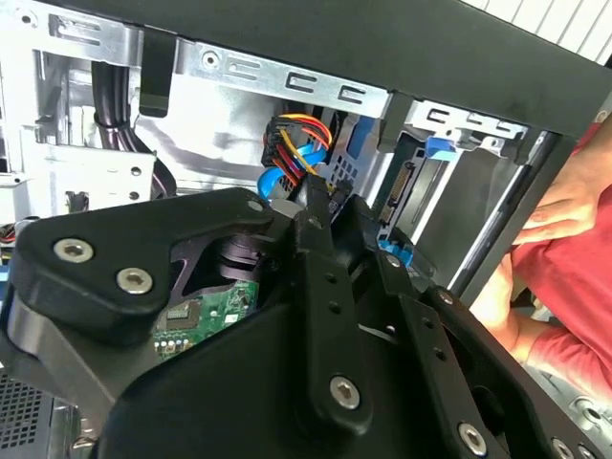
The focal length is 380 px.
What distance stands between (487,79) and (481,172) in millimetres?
98

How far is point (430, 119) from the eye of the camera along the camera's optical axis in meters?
0.17

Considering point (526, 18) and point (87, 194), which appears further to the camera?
point (526, 18)

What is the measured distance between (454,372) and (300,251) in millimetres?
45

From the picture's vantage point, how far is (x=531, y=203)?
0.23m

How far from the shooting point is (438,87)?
15.6cm

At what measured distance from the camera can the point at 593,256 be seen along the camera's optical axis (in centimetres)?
68.2

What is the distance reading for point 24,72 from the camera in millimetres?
110

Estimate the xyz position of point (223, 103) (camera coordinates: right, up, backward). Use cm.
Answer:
(-6.4, 9.8, -29.9)

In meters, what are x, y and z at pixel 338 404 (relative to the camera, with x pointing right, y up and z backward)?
(0.006, -0.028, -0.060)

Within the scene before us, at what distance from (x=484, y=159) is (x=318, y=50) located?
164 mm

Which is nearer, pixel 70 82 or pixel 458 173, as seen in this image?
pixel 70 82

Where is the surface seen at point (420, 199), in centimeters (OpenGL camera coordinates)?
(6.7, 1.6, -21.9)

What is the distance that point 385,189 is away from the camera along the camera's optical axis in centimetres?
21.1

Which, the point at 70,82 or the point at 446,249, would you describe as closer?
the point at 70,82

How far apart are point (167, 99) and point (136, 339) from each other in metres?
0.08

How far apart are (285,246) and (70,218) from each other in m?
0.06

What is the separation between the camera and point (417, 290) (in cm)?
11.8

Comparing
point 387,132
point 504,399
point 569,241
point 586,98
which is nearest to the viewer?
point 504,399

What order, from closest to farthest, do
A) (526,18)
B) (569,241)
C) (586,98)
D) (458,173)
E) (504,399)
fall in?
(504,399)
(586,98)
(458,173)
(526,18)
(569,241)

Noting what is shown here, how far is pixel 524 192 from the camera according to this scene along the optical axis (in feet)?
0.72

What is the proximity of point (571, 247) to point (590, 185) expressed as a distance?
0.32 metres

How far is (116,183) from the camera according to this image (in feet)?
0.45
